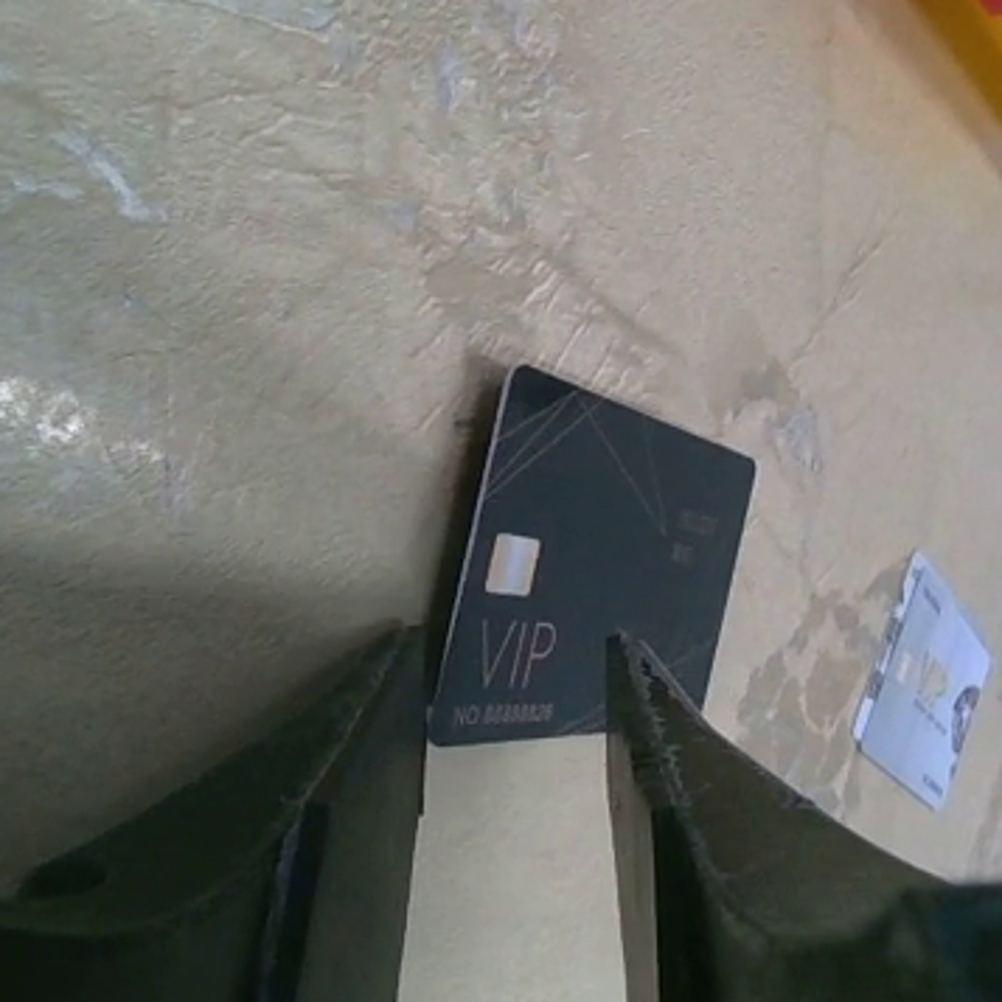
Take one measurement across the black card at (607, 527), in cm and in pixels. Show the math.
True span ≈ 5.4 cm
Edge pixels: (561, 733), (634, 409)
Span in the image = √((634 − 561)² + (733 − 409)²) = 332 px
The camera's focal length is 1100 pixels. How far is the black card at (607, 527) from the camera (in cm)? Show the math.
Depth = focal length × true span ÷ span in the image = 1100 × 5.4 ÷ 332 = 17.9 cm
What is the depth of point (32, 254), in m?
0.104
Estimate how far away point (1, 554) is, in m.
0.107
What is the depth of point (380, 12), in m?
0.131
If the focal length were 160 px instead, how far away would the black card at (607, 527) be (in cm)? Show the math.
Depth = focal length × true span ÷ span in the image = 160 × 5.4 ÷ 332 = 2.6 cm
